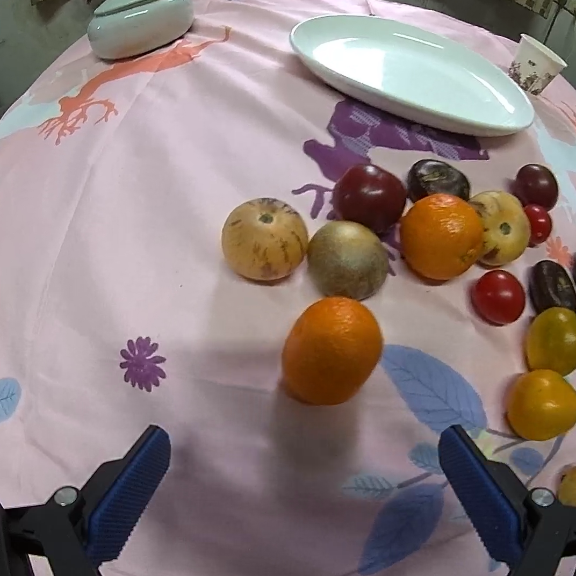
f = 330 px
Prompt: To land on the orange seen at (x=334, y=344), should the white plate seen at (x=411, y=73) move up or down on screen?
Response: down

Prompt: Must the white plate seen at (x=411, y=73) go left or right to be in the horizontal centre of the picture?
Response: left

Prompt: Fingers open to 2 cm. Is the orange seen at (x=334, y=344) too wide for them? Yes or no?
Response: yes

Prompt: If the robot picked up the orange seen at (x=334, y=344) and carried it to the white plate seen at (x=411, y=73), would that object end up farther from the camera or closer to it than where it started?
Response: farther

